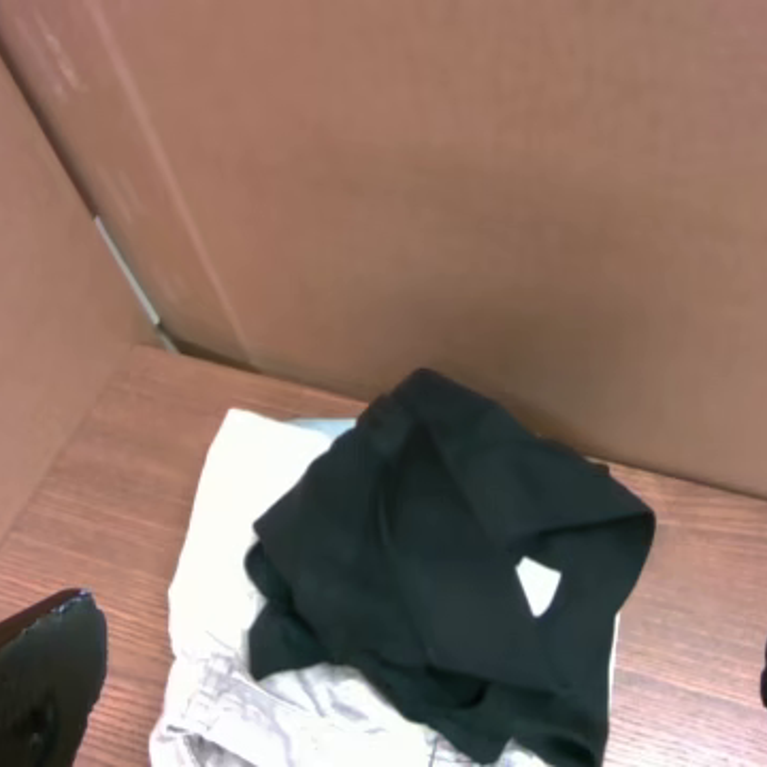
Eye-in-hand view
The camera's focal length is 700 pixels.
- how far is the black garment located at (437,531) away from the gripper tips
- 29.0 centimeters
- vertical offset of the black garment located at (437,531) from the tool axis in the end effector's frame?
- 16.8 centimeters down
